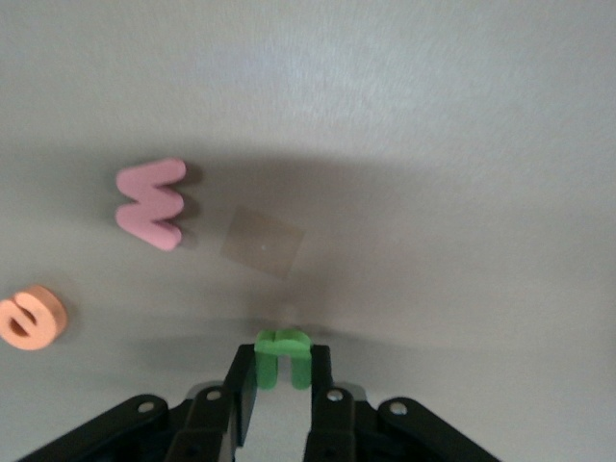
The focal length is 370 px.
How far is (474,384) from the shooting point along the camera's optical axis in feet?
0.572

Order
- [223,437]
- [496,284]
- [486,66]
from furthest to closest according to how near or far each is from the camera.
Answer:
1. [496,284]
2. [486,66]
3. [223,437]

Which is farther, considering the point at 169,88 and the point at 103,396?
the point at 103,396

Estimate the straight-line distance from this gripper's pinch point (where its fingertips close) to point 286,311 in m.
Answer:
0.025

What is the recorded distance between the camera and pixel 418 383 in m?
0.174

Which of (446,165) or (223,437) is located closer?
(223,437)

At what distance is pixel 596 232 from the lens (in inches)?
6.16

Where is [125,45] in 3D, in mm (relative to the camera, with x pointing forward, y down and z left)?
(137, -69, 69)

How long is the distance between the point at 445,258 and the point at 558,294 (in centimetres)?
5.5

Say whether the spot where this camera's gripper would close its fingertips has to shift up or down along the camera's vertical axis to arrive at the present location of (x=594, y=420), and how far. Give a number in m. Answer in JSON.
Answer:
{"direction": "down", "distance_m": 0.032}

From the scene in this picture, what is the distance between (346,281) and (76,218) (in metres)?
0.115

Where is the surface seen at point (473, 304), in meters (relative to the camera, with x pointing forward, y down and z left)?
(0.164, 0.032, -0.072)

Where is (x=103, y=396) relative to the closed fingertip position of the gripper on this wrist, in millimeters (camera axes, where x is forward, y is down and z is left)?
(10, 17, 87)

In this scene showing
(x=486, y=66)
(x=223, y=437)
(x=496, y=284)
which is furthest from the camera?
(x=496, y=284)

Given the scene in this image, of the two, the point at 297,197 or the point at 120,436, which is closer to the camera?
the point at 120,436

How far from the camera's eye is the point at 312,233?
155 mm

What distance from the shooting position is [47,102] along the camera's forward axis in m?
0.141

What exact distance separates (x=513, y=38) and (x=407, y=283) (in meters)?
0.103

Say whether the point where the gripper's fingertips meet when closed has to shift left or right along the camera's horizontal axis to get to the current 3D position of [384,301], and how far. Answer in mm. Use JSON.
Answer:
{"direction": "right", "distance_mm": 43}

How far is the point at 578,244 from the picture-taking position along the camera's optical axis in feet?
0.518

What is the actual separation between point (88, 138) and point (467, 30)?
151mm

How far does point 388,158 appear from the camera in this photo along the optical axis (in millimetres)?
148

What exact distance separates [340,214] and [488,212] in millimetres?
62

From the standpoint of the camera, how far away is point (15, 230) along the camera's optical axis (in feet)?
0.503

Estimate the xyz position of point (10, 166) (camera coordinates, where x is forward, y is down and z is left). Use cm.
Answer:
(14.7, -2.6, 12.0)

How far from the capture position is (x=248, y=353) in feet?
0.491

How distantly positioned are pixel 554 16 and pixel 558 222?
7.9cm
